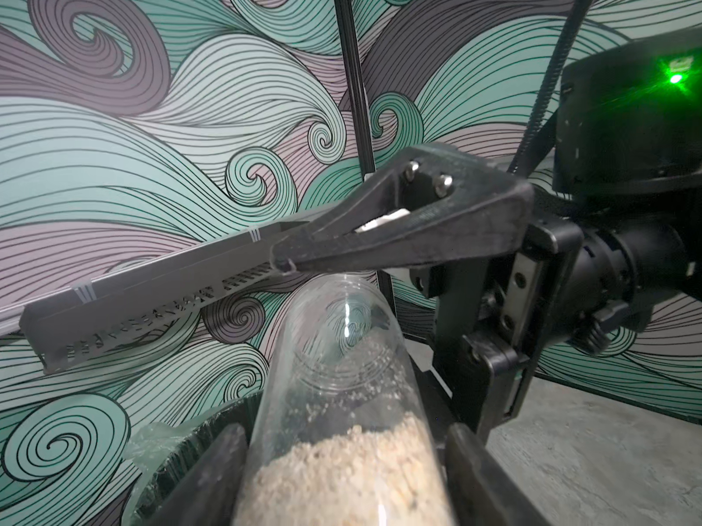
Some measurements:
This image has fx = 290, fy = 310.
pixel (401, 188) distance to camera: 11.8 cm
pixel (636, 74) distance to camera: 12.3 cm
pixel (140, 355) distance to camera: 50.3 cm
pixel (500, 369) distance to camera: 12.0 cm
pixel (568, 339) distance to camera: 13.6 cm
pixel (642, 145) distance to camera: 12.8 cm
